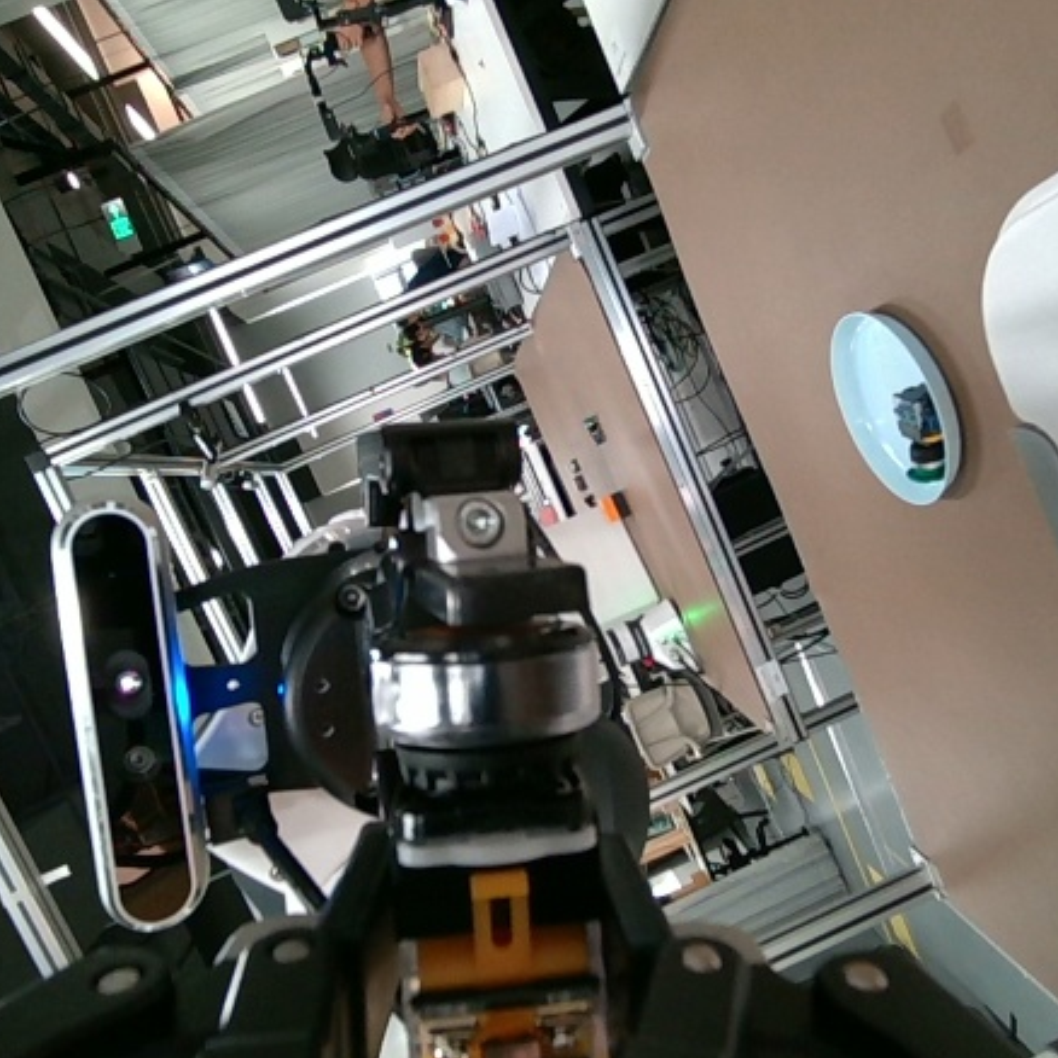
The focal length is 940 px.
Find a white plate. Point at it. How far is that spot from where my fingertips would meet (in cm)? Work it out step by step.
Where the fingertips would meet: at (507, 882), depth ≈ 16.4 cm
White plate: at (882, 358), depth ≈ 79.6 cm
Forward = object depth - fingertip depth = 79.6 - 16.4 = 63.2 cm
Right of the fingertips ≈ 27.9 cm
Down from the fingertips ≈ -21.7 cm
Total distance = √(forward² + right² + down²) = √(63.2² + 27.9² + (-21.7)²) = 72.4 cm
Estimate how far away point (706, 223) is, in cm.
112.0
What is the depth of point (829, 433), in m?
1.036
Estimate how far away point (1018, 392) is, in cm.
38.9
